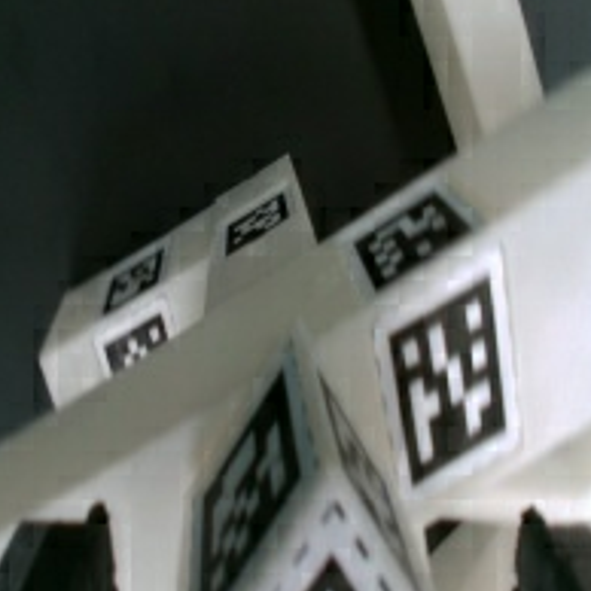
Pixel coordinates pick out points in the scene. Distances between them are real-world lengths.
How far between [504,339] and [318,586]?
0.169 feet

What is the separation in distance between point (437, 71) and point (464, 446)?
111 millimetres

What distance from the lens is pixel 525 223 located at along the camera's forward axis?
0.295 feet

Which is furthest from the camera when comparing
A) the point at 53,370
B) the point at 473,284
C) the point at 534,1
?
the point at 534,1

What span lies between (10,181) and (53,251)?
0.066 feet

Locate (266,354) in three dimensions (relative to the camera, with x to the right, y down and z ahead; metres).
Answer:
(-0.006, 0.007, 0.093)

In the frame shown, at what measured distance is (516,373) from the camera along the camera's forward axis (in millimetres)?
95

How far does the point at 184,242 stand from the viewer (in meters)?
0.17

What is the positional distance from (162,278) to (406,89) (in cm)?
10.0

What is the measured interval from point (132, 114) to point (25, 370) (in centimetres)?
7.3

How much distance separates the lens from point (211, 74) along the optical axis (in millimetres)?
178

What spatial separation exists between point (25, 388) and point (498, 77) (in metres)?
0.19

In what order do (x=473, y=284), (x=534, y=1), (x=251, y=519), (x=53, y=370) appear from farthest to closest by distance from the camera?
(x=534, y=1) → (x=53, y=370) → (x=473, y=284) → (x=251, y=519)

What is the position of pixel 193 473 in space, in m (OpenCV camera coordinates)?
(-0.020, 0.019, 0.091)

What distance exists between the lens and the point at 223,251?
5.78 inches

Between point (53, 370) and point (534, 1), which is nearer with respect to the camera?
point (53, 370)

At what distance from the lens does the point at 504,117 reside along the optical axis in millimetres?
161

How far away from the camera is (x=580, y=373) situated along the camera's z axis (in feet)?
0.32

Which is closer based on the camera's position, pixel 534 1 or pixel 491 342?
pixel 491 342

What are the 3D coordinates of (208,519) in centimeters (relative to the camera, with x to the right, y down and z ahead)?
(-1.4, 2.1, 7.9)

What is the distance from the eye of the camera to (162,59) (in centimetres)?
17.5

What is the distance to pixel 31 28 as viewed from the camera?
6.60 inches

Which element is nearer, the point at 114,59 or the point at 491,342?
the point at 491,342
